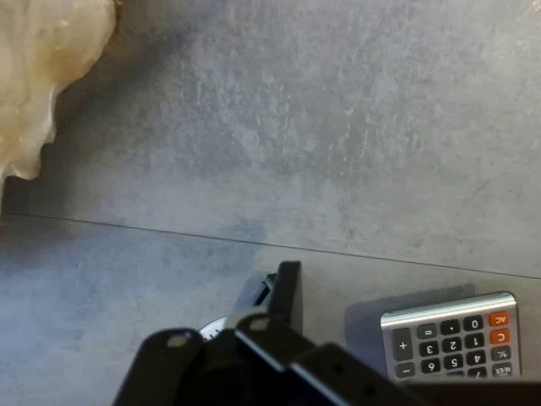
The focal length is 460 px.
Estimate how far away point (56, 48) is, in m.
0.258
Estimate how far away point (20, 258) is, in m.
0.330
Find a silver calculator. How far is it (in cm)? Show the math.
Pixel: (450, 338)
Edge pixels: (383, 344), (518, 333)
Size in the image = sqrt((518 - 383)^2 + (344 - 333)^2) = 135 px
Physical size: about 9.9 cm
Depth = focal length * physical size / size in the image = 460 * 9.9 / 135 = 33.7 cm
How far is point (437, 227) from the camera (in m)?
0.346
